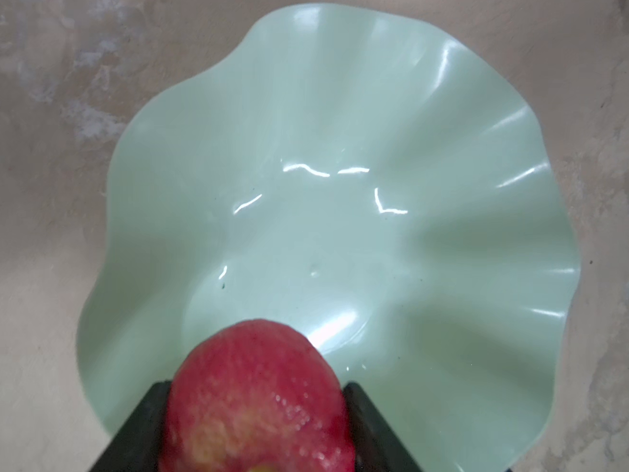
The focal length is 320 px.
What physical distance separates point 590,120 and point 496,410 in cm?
22.5

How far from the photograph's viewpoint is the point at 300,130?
0.17 metres

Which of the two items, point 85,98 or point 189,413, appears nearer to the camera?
point 189,413

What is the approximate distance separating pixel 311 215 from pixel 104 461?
0.15m

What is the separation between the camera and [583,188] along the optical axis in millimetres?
289

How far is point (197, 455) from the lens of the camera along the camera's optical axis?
0.226ft

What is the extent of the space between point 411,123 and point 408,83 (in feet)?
0.07

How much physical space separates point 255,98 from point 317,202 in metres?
0.08

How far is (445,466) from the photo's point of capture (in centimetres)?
18.1

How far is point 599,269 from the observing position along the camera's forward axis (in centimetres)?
30.2

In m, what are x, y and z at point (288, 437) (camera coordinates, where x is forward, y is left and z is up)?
(0.074, 0.007, -0.042)

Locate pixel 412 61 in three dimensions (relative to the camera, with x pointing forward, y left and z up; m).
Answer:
(0.152, -0.043, 0.074)

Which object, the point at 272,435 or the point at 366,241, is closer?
the point at 272,435

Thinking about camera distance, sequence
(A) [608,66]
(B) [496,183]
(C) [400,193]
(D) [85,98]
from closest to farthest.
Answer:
1. (D) [85,98]
2. (B) [496,183]
3. (C) [400,193]
4. (A) [608,66]

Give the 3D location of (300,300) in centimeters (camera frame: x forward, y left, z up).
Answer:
(19.6, 1.1, -3.5)

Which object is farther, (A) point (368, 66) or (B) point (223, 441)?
(A) point (368, 66)

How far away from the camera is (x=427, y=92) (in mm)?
164

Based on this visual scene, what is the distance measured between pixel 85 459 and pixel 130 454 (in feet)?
0.47

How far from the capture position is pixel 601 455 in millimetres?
317

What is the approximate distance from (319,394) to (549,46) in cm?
29.7

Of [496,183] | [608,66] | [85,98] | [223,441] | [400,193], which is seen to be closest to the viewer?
[223,441]

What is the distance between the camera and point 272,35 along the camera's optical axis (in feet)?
0.39

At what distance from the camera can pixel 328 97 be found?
0.16 meters
